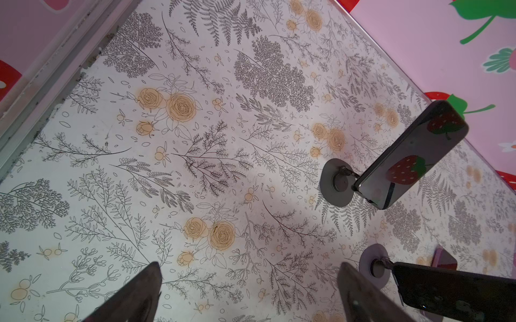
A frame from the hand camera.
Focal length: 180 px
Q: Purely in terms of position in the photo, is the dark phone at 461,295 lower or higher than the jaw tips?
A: The dark phone at 461,295 is lower in the photo.
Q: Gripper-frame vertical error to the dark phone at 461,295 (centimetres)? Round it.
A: The up/down move of the end effector in its own frame that lines it up with the dark phone at 461,295 is 16cm down.
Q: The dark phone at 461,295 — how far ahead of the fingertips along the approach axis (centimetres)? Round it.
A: Along the gripper's pointing direction, the dark phone at 461,295 lies ahead of the fingertips by 8cm.
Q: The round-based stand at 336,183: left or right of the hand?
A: In this image, the round-based stand at 336,183 sits on the gripper's right.
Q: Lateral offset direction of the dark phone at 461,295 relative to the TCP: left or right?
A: With the gripper as reference, the dark phone at 461,295 sits to the right.
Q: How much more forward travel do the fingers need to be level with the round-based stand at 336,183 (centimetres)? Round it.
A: Counting only the direction the gripper points, the round-based stand at 336,183 is ahead of the jaw tips by 21cm.
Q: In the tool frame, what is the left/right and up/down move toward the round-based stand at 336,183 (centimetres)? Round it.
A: The in-plane displacement from the gripper axis to the round-based stand at 336,183 amounts to 15cm to the right and 8cm down.
